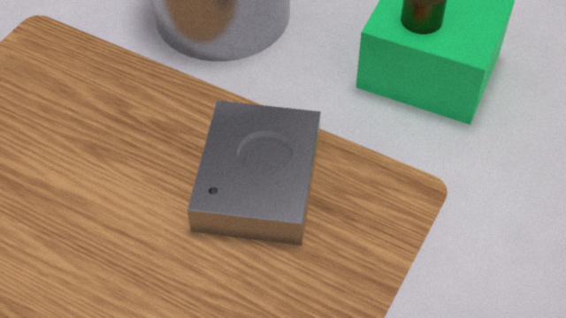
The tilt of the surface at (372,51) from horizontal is 90 deg.
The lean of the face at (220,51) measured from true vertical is 0 deg.
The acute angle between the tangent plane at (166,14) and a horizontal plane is 90 deg.
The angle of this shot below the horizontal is 52 deg.
